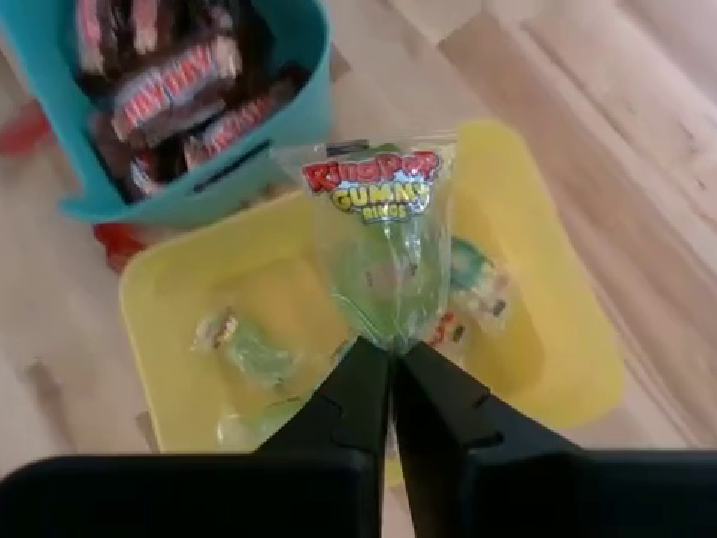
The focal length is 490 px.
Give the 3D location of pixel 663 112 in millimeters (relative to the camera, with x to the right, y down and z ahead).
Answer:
(162, -83, 260)

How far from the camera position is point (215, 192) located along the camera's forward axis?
0.737ft

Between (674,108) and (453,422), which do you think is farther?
(674,108)

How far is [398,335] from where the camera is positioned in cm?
10.0

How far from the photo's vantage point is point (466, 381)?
0.08 m

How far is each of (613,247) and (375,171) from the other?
0.20 metres

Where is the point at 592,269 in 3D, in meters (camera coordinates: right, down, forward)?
(0.121, 0.000, 0.253)

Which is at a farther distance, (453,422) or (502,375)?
(502,375)

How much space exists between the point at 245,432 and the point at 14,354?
0.16m

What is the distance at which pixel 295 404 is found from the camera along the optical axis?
0.825 ft

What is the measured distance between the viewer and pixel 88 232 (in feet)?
0.96

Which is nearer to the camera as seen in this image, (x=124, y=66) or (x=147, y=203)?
(x=147, y=203)

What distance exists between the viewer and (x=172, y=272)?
0.770ft

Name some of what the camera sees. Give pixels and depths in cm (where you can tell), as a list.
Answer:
- clear green gummy packet (381, 241)
- yellow bin (562, 269): 19.5 cm

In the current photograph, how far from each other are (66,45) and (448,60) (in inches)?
9.16

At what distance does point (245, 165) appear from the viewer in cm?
21.8

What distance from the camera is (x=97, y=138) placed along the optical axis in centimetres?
25.1
